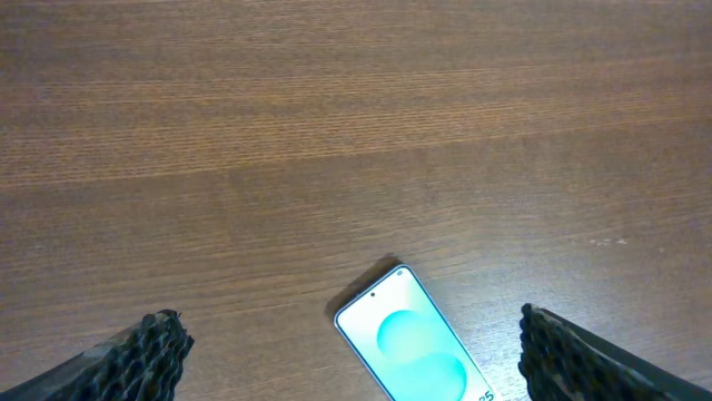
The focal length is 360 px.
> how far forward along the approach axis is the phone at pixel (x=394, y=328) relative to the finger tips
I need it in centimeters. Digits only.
13.2
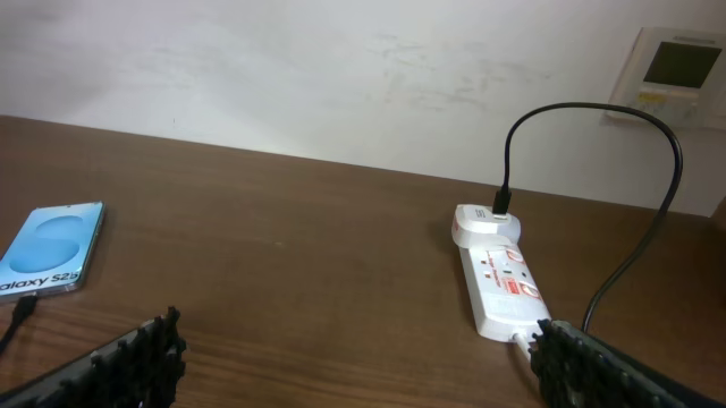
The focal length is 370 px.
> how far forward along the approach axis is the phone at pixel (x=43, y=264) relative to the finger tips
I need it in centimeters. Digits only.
20.6
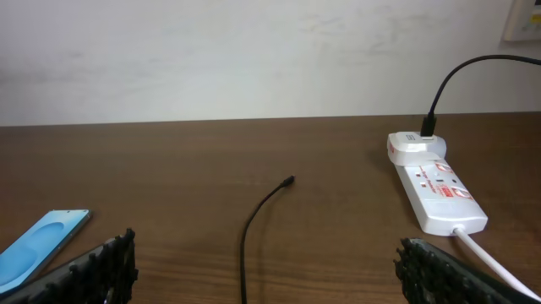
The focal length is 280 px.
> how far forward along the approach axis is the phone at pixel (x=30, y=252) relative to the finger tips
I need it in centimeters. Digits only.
17.5
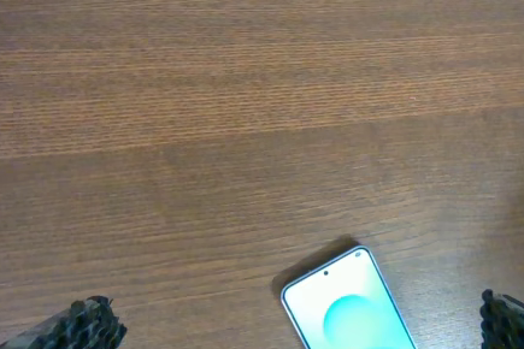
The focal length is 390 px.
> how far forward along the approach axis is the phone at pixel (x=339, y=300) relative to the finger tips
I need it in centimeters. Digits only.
13.6
